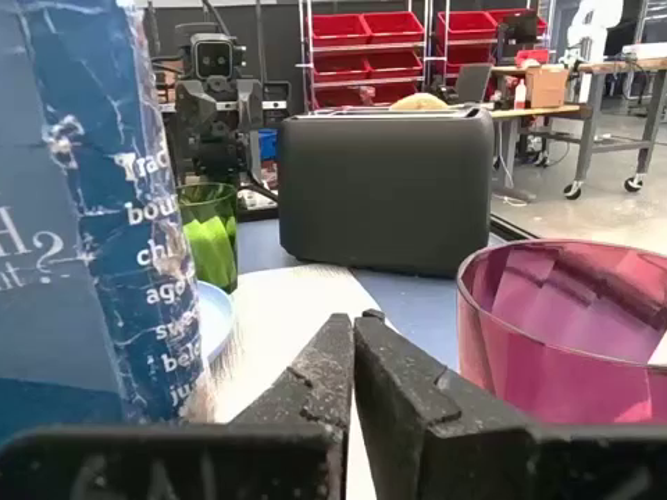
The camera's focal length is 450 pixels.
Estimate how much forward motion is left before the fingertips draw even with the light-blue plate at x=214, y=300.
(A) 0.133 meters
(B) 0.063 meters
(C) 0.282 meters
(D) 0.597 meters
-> (C)
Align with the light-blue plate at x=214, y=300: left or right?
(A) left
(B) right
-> (A)
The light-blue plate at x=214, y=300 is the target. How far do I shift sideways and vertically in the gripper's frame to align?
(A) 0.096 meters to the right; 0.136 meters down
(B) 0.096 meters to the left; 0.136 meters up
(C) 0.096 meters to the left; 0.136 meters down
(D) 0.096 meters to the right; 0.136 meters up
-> (C)
